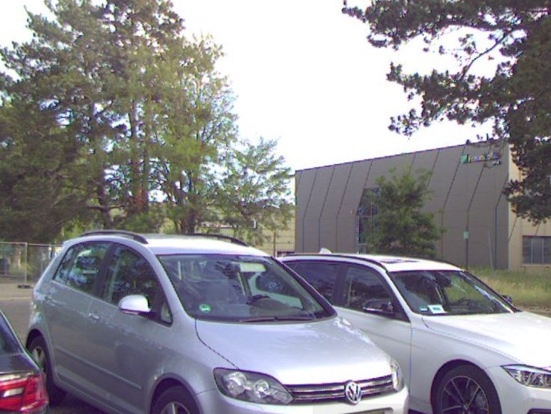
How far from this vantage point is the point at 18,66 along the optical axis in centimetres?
4956

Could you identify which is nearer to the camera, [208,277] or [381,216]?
[208,277]

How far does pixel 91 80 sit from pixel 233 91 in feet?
29.7

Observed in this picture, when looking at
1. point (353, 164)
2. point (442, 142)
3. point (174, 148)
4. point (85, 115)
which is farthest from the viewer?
point (353, 164)

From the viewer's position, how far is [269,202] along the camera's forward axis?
45.6m

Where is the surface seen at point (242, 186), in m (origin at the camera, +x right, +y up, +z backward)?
(-1.88, 1.08, -44.26)

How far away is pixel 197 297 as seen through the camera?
6.98 m

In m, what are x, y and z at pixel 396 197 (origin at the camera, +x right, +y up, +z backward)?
(7.41, 0.56, -48.60)

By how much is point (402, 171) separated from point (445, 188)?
14298 mm

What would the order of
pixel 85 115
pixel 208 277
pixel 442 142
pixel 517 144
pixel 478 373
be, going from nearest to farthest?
1. pixel 478 373
2. pixel 208 277
3. pixel 85 115
4. pixel 517 144
5. pixel 442 142

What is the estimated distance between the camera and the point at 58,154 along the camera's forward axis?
155 feet

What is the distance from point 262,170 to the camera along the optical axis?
46.8 m

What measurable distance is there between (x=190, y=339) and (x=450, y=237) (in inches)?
2314

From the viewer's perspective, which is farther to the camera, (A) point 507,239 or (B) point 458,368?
(A) point 507,239

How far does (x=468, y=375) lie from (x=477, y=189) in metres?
55.6

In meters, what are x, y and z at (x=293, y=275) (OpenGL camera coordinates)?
(0.14, -0.56, -6.63)

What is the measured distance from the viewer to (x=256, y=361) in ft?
16.3

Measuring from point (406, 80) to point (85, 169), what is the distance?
98.3 ft

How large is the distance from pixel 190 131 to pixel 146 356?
37.2m

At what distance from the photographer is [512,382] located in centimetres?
600

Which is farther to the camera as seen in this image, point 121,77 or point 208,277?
point 121,77

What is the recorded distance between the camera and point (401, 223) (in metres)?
48.9

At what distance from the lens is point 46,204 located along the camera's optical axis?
47.5 meters
